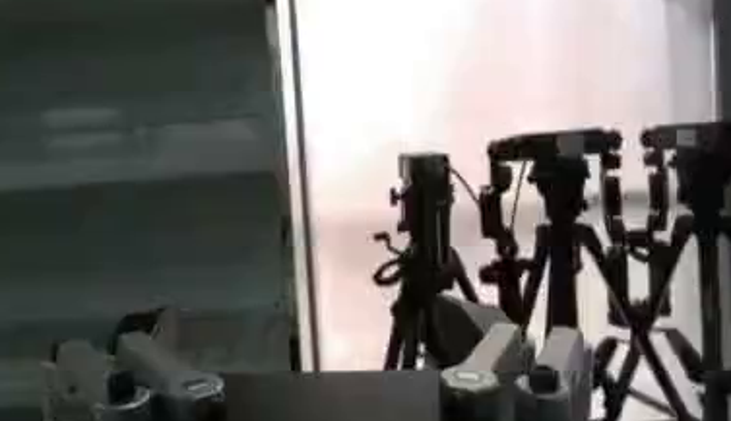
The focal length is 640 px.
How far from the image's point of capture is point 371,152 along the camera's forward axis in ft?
5.29

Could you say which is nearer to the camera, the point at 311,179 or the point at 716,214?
the point at 716,214

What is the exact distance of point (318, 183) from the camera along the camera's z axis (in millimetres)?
1593

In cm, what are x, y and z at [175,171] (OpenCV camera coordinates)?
(-31.6, -6.4, 103.5)

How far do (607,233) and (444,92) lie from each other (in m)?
0.53

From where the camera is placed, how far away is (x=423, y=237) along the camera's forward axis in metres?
1.21

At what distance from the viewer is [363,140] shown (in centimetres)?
160.9

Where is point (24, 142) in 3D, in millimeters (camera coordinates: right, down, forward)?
(-787, -155, 1396)

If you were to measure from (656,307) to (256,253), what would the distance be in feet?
2.72

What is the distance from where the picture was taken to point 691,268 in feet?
4.69

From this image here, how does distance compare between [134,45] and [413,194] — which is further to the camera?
[134,45]

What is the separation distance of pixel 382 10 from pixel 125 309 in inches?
37.24

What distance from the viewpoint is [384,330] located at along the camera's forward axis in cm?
159.9

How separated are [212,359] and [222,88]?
2.027 ft

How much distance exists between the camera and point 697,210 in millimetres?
1279

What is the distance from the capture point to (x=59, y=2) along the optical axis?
1.14 m

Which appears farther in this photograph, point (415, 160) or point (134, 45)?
point (134, 45)

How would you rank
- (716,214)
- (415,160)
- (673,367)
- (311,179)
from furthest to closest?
(311,179) → (673,367) → (716,214) → (415,160)

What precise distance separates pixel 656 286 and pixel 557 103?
0.52 meters

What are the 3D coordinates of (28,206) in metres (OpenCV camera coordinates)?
(-0.762, -0.008, 1.374)

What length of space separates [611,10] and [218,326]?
4.040ft

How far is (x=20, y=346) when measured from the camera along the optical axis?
1234 mm

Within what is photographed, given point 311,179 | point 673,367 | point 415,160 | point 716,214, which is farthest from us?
point 311,179
